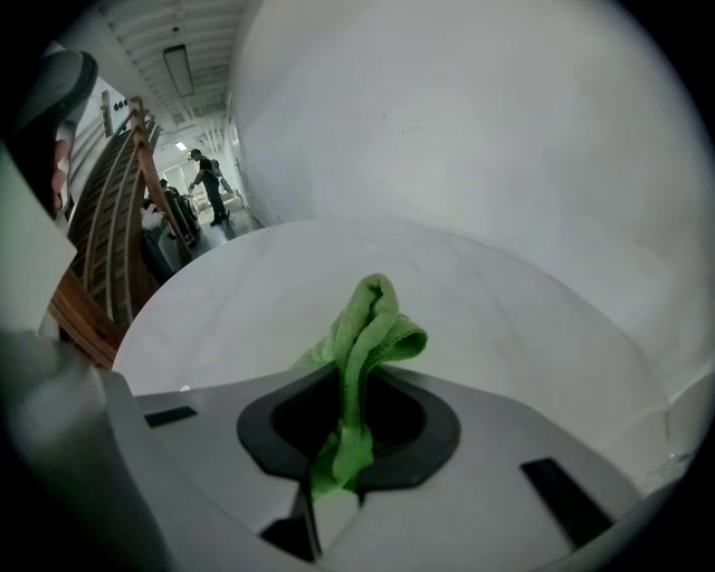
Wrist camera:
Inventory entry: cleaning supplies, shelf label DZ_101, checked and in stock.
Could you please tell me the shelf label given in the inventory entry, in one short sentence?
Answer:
The shelf label is DZ_101.
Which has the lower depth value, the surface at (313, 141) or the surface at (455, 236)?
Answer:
The surface at (455, 236)
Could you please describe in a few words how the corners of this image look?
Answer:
Dark, with a fisheye vignette
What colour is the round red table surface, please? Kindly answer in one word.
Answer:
White
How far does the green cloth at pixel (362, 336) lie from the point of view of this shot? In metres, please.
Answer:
0.092 meters
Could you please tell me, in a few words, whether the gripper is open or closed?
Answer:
Closed on an item
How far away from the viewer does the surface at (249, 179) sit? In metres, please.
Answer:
1.883 meters
